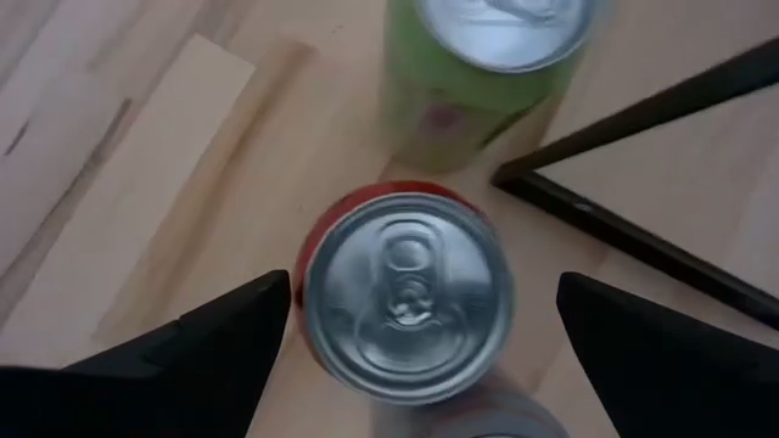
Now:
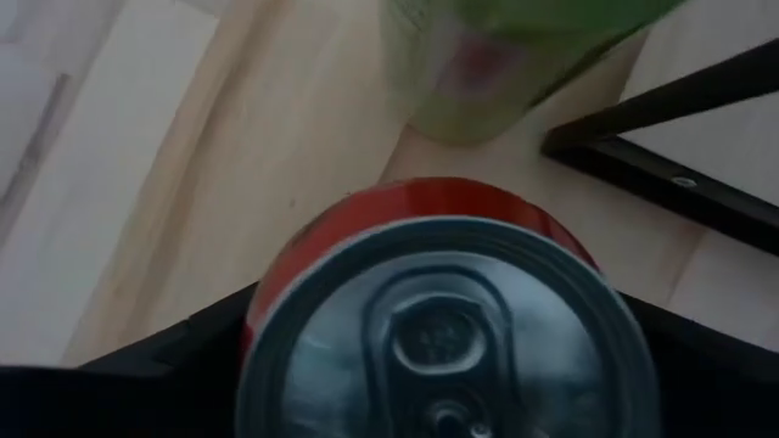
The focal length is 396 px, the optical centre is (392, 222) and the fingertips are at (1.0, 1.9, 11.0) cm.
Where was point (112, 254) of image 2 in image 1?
[151, 241]
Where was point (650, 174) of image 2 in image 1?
[560, 200]
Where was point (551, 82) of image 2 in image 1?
[487, 135]
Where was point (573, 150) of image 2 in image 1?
[512, 181]
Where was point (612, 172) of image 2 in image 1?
[541, 199]
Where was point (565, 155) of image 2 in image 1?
[507, 185]
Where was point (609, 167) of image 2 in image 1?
[538, 196]
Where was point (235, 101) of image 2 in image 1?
[263, 128]
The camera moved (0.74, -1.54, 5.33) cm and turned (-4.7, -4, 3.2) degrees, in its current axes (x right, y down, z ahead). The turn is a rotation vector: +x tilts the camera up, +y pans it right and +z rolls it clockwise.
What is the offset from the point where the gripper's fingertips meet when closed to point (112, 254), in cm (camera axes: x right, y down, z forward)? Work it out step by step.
Same point in image 1: (151, 241)
Lens distortion: small
Without the rotation = (151, 241) rotated by (4.7, 4, -3.2) degrees = (188, 221)
Disparity in x = 188 − 112 = 76 px
Pixels from centre = 188 − 392 = -204 px
Depth = (focal length × move right − pixels from centre × move ahead) ÷ disparity = (396 × 0.74 − (-204) × 5.33) ÷ 76 = (293.04 − (-1087.32)) ÷ 76 = 1380.36 ÷ 76 = 18.2 cm
Right of the camera = (x − centre x) × depth ÷ focal length = (112 − 392) × 18.2 ÷ 396 = -12.9 cm
Down from the camera = (y − centre y) × depth ÷ focal length = (254 − 222) × 18.2 ÷ 396 = 1.5 cm
Offset = (right, down, depth) − fingertips = (-12.9, 1.5, 18.2) − (1.0, 1.9, 11.0) = (-13.9, -0.4, 7.2) cm
Is that point where the fingertips would close? no
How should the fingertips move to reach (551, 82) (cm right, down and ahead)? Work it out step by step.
Same point in image 1: (487, 135)
Lens distortion: small
Without the rotation = (487, 135) rotated by (4.7, 4, -3.2) degrees = (513, 92)
Disparity in x = 513 − 551 = -38 px
Pixels from centre = 513 − 392 = 121 px
Depth = (focal length × move right − pixels from centre × move ahead) ÷ disparity = (396 × 0.74 − 121 × 5.33) ÷ (-38) = (293.04 − 644.93) ÷ (-38) = -351.89 ÷ (-38) = 9.3 cm
Right of the camera = (x − centre x) × depth ÷ focal length = (551 − 392) × 9.3 ÷ 396 = 3.7 cm
Down from the camera = (y − centre y) × depth ÷ focal length = (82 − 222) × 9.3 ÷ 396 = -3.3 cm
Offset = (right, down, depth) − fingertips = (3.7, -3.3, 9.3) − (1.0, 1.9, 11.0) = (2.7, -5.2, -1.7) cm
Is that point where the fingertips would close? no
